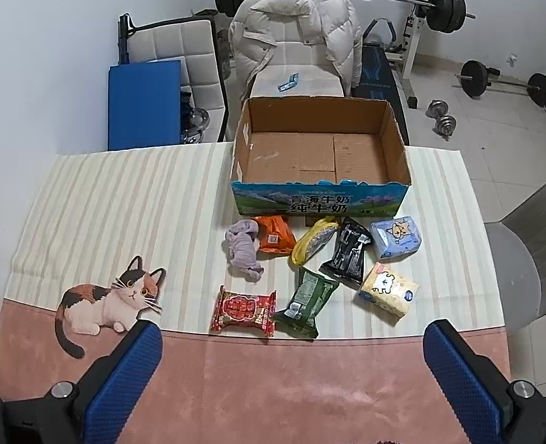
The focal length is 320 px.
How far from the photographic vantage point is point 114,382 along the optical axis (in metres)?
0.081

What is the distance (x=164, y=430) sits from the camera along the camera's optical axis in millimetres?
436

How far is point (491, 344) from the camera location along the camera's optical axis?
1.520 feet

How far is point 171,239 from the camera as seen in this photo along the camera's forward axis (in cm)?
62.3

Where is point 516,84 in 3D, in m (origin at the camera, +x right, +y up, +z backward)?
(1.995, 1.160, -1.884)

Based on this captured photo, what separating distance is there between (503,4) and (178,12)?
215.7 cm

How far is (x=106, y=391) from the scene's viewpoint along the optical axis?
0.250ft

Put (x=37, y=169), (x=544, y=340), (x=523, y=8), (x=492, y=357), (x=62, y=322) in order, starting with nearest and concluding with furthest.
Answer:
(x=492, y=357)
(x=62, y=322)
(x=37, y=169)
(x=544, y=340)
(x=523, y=8)

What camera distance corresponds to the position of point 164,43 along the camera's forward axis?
39.81 inches

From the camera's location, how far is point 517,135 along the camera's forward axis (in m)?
1.657

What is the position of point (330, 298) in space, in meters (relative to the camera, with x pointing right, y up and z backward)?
(0.100, -0.135, -0.545)

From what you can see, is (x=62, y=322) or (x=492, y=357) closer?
(x=492, y=357)

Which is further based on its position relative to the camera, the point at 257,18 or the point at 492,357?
the point at 257,18

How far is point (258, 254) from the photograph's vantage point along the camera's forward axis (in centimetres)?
59.6

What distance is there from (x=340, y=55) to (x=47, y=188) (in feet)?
4.016

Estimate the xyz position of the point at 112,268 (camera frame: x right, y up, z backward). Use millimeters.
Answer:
(-332, -94, -597)

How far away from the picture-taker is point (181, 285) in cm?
57.2

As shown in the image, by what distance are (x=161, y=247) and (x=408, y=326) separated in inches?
19.37

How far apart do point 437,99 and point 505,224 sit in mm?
1277

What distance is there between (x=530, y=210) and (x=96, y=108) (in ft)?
4.889

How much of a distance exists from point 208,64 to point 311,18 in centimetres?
49.5

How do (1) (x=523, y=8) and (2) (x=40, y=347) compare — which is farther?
(1) (x=523, y=8)

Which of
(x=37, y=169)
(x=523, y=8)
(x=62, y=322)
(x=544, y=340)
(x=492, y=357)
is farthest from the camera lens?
(x=523, y=8)
